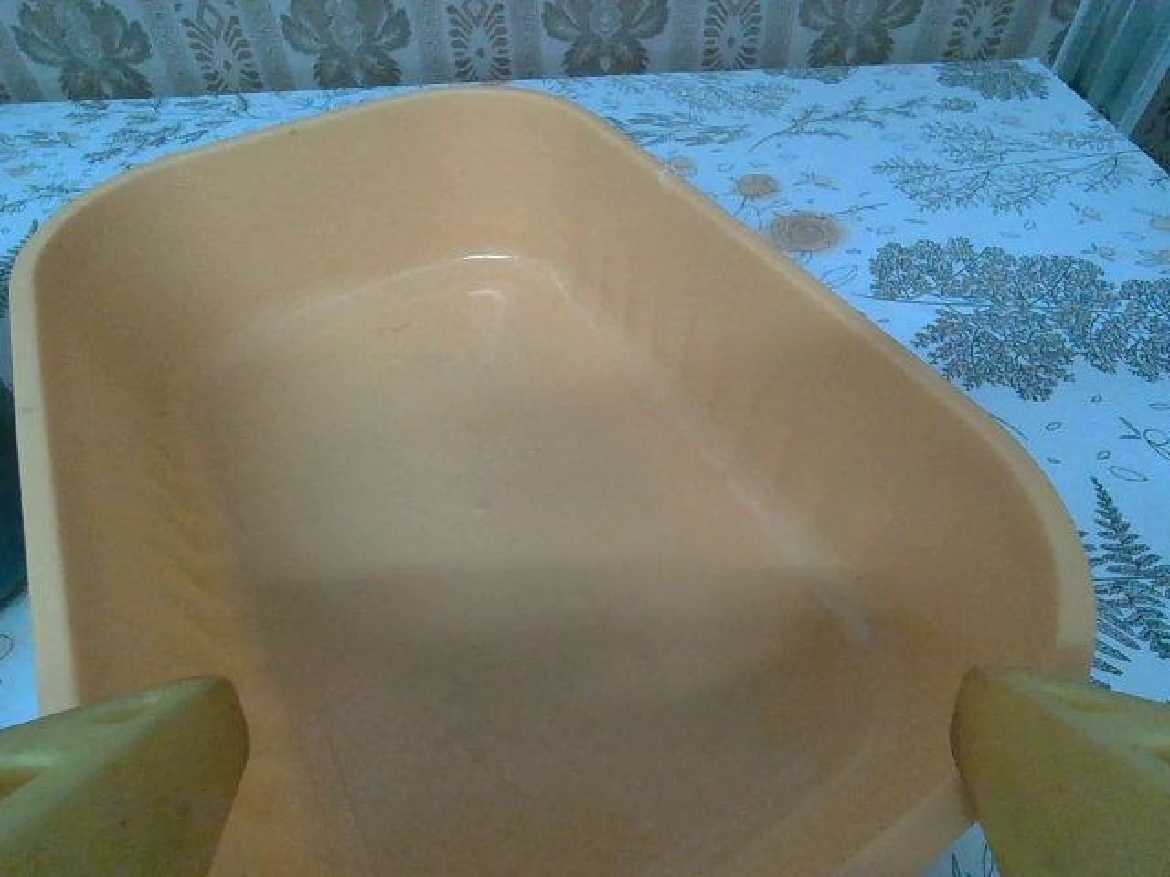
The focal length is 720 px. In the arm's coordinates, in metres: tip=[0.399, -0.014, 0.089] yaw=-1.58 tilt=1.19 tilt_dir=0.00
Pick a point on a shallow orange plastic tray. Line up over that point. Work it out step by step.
Shallow orange plastic tray: pixel (549, 549)
Where the gripper would land: (606, 847)
Offset right in the image ≈ -0.014 m
Offset up in the image ≈ 0.071 m
Image right, in the arm's axes = (cos(yaw), sin(yaw)) = (cos(-1.58), sin(-1.58)) = (-0.009, -1.000)
Image up, in the arm's axes = (-sin(yaw), cos(yaw)) = (1.000, -0.009)
Move = offset right * image right + offset up * image up = -0.014 * (-0.009, -1.000) + 0.071 * (1.000, -0.009) = (0.071, 0.013) m
Target = tip + move = (0.399, -0.014) + (0.071, 0.013) = (0.470, -0.001) m
Length of the move = sqrt(0.071^2 + 0.013^2) = 0.072 m
Lined up already (within 0.02 m)? 0.072 >= 0.02, so no
